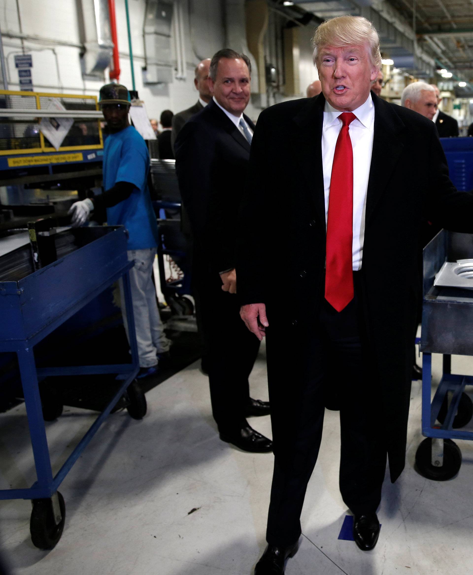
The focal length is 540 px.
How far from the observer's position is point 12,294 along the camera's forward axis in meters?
1.46

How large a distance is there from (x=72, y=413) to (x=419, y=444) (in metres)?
1.58

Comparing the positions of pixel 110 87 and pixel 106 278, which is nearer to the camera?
pixel 106 278

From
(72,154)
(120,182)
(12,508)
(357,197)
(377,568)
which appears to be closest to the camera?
(357,197)

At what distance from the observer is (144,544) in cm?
168

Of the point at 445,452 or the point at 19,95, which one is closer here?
the point at 445,452

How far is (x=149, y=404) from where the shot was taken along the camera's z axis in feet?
8.61

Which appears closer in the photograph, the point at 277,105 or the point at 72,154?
the point at 277,105

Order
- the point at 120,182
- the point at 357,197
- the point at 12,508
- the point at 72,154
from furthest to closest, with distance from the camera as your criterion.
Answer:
the point at 72,154 > the point at 120,182 > the point at 12,508 > the point at 357,197

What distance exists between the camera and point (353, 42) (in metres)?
1.21

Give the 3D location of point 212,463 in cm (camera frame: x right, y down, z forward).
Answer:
(-9, 69, 210)

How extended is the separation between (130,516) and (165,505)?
0.40ft

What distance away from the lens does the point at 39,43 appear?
16.8ft

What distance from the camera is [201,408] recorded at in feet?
8.41

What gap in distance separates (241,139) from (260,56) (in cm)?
745

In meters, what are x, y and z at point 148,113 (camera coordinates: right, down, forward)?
(-1.12, -2.22, 6.84)

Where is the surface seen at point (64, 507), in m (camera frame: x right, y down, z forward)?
(-0.57, 0.73, 1.78)

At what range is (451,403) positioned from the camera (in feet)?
6.59

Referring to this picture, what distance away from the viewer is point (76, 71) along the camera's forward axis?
561cm

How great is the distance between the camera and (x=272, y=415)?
58.4 inches

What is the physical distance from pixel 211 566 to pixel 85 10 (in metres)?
5.53

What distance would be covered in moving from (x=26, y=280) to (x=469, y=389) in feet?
6.83

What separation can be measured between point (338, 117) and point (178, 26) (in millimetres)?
6757
